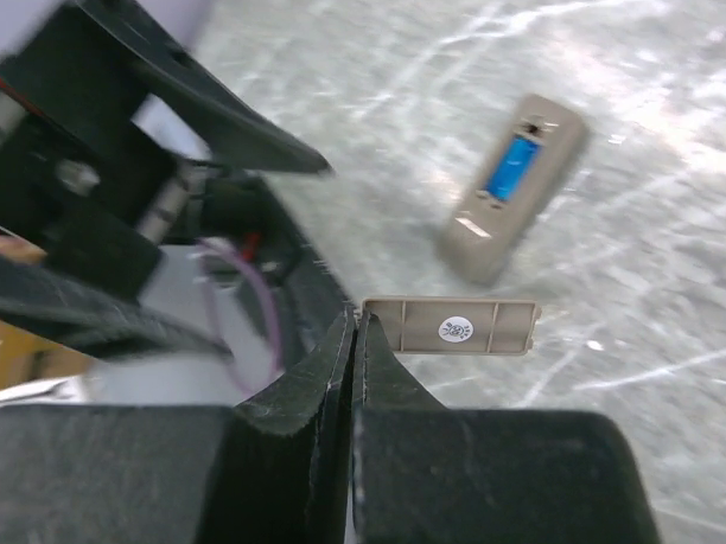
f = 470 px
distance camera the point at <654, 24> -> 278 mm
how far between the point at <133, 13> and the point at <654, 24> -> 291 mm
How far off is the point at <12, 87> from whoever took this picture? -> 182 mm
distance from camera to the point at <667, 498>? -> 274 mm
